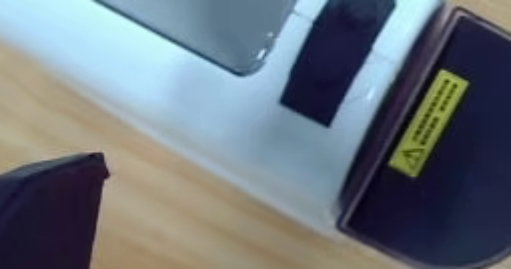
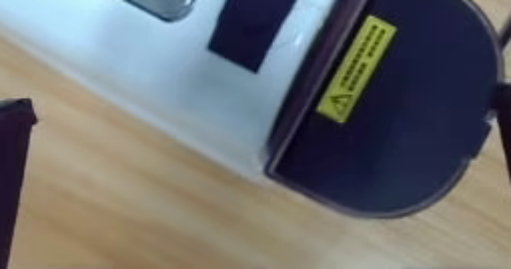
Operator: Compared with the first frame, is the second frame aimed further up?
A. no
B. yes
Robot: A
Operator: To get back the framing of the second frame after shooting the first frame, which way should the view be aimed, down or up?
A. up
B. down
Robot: B
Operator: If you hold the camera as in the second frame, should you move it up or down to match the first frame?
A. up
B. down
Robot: A
